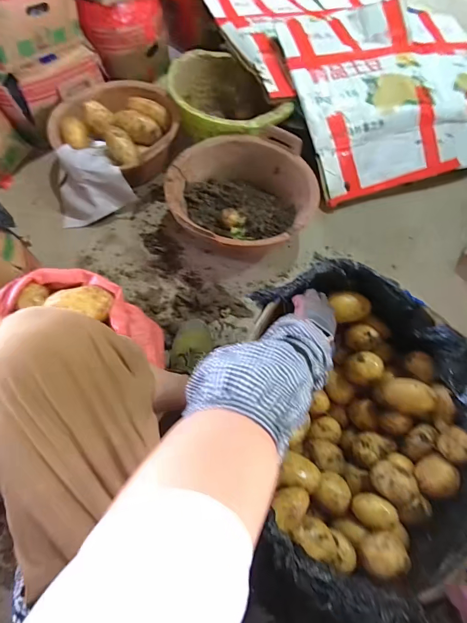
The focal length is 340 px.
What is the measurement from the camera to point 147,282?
0.89 metres

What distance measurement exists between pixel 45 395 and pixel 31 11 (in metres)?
1.05

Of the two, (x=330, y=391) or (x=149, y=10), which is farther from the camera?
(x=149, y=10)

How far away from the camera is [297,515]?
18.38 inches

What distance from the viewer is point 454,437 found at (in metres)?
0.56

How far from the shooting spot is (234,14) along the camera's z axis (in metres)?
1.19

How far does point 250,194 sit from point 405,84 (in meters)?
0.59

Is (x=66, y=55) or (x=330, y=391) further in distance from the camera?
(x=66, y=55)

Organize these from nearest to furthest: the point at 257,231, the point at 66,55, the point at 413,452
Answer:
the point at 413,452, the point at 257,231, the point at 66,55

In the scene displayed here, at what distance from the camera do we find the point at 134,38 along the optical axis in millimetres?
1118

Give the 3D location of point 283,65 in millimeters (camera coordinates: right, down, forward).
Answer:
(146, -725, 1007)

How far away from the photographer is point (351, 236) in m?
0.95

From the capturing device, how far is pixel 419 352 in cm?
62.4

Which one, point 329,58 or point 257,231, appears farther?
point 329,58

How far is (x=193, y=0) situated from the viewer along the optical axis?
1.20m

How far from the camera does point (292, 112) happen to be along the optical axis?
1.03 meters

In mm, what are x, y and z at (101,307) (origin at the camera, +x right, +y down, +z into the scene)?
(-225, -8, 584)

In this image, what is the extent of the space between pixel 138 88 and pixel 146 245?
523 mm

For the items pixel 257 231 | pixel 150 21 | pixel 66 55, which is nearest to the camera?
pixel 257 231

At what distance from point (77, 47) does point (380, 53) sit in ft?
2.98

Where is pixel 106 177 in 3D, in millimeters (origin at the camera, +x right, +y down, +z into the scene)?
(-341, -360, 918)

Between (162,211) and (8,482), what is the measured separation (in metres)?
0.83

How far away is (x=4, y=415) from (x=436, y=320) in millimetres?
614
